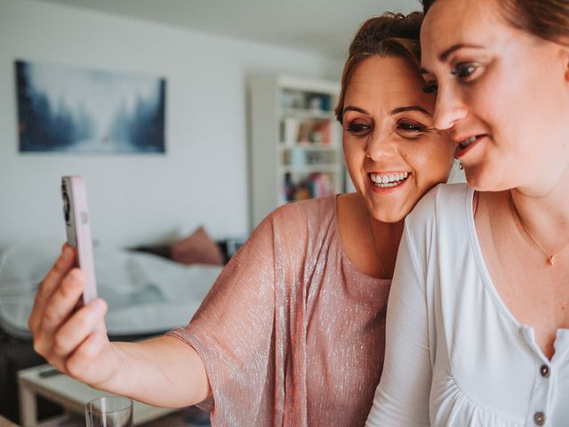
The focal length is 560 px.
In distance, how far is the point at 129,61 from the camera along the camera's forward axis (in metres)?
4.82

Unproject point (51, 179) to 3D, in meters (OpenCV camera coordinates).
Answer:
(-1.82, -0.27, 4.36)

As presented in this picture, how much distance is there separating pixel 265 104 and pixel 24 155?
7.88ft

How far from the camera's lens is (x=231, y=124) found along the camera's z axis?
18.7 feet

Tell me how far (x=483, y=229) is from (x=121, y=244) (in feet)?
13.8

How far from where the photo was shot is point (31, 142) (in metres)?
4.23

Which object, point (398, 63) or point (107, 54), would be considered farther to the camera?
point (107, 54)

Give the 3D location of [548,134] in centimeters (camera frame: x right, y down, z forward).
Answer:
(39, -12, 82)

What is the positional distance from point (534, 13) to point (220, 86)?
4.99 m

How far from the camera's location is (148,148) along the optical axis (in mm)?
5000

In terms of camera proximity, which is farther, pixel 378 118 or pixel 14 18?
pixel 14 18

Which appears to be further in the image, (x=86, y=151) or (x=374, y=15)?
(x=86, y=151)

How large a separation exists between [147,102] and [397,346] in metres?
4.32

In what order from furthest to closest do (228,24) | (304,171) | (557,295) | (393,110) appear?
(304,171) > (228,24) > (393,110) > (557,295)

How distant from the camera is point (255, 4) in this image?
4410mm

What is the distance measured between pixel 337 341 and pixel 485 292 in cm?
37

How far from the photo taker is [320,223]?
4.26ft

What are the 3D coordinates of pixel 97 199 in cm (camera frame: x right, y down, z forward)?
(-155, -11, 465)

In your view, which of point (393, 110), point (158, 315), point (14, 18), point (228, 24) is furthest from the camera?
point (228, 24)

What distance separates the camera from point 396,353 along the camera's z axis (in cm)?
105

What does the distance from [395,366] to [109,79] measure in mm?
4196

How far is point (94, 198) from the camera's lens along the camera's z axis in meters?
4.64

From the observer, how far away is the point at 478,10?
0.81 m
